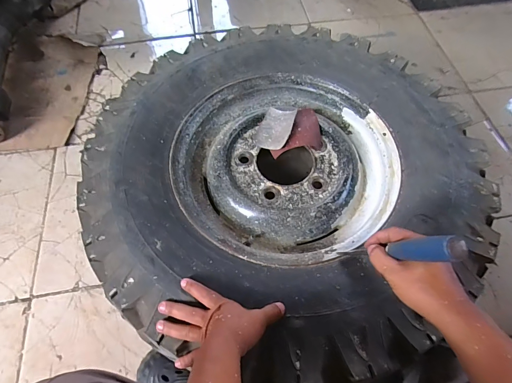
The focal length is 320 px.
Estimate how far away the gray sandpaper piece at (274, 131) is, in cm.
66.9
